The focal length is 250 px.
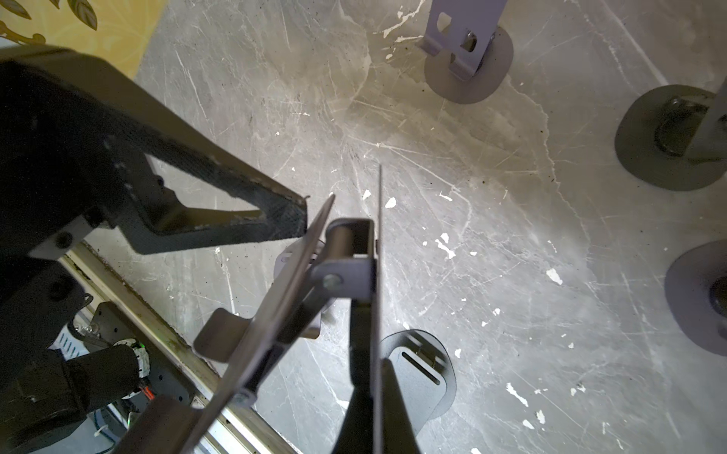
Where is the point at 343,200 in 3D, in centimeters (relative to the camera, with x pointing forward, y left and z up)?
(29.3, 3.1, 3.0)

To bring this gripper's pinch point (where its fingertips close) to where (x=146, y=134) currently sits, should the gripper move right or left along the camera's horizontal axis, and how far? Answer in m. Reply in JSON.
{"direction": "left", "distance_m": 0.072}

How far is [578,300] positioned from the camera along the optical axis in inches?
9.02

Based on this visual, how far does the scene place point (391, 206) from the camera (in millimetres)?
279

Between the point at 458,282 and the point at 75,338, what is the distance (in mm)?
526

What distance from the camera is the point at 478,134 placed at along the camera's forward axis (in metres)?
0.26

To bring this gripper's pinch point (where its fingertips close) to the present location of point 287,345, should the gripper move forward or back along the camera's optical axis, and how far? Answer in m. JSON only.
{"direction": "back", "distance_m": 0.019}

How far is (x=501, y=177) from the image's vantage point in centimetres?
25.2

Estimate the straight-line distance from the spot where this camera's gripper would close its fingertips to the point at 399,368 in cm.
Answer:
17.7

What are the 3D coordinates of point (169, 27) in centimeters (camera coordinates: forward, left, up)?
(38.4, 30.4, 28.2)

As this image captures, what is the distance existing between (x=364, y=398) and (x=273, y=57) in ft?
1.25

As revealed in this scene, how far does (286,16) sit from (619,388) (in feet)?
1.68

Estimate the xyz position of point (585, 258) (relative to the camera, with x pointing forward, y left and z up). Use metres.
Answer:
(0.230, -0.193, -0.025)

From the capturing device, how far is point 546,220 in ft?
0.79

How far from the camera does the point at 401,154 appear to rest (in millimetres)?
280

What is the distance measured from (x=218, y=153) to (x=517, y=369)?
28.3cm

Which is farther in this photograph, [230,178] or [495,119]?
[495,119]

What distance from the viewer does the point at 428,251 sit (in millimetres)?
266

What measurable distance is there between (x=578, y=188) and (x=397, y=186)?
0.17 meters

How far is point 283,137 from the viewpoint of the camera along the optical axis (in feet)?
1.05

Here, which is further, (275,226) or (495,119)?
(495,119)

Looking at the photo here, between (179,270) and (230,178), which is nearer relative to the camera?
(230,178)

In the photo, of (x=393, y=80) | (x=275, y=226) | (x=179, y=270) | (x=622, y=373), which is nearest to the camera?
(x=275, y=226)

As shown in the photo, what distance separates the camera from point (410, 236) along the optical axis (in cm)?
27.1

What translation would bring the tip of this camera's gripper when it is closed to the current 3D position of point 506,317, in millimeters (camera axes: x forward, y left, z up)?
(148, -128, -28)

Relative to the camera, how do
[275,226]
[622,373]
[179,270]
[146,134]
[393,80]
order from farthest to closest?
[179,270]
[393,80]
[622,373]
[275,226]
[146,134]

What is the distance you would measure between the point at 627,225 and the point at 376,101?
0.26 m
